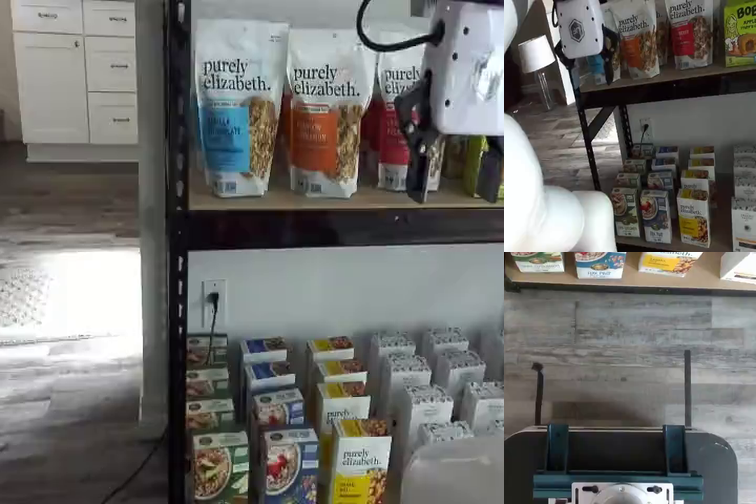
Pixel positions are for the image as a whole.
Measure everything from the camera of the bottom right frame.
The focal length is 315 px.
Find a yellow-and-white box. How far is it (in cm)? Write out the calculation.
Location: (669, 264)
Edge pixels: (638, 264), (692, 264)
Span in the image = 692 - 638 = 54 px
Actual span: about 14.3 cm
Depth = focal length * actual span / span in the image = 315 * 14.3 / 54 = 83.4 cm
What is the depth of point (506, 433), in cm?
99.5
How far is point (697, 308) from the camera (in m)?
0.98
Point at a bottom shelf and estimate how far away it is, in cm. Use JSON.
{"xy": [629, 281], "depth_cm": 91.4}
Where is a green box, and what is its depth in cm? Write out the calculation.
Location: (538, 262)
Edge pixels: (515, 262), (564, 262)
Span in the image = 564 - 515 = 49 px
Actual span: about 12.8 cm
Depth = focal length * actual span / span in the image = 315 * 12.8 / 49 = 82.3 cm
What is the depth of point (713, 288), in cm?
91.2
